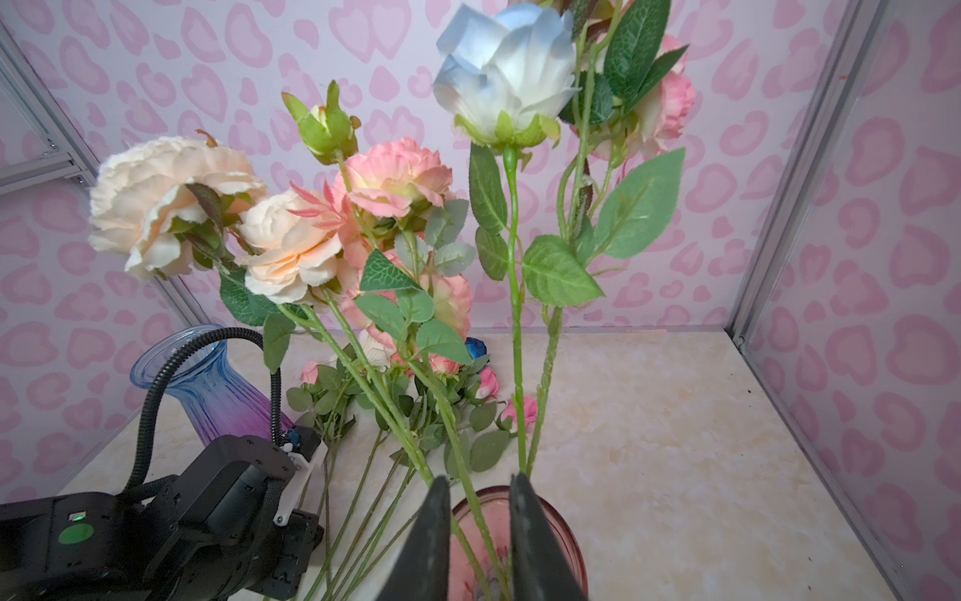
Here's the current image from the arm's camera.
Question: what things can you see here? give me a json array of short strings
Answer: ["artificial-looking flowers", "blue and purple vase", "pink round container", "black robot arm", "dark gripper fingers", "tabletop", "patterned wall panels", "metal frame"]

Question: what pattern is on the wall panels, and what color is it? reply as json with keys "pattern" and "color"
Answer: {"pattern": "hearts", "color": "pink"}

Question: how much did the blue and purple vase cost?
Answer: i can't tell what the vase cost from a photo.

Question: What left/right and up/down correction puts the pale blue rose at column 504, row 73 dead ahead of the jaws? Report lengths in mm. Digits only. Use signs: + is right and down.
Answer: +14, -106

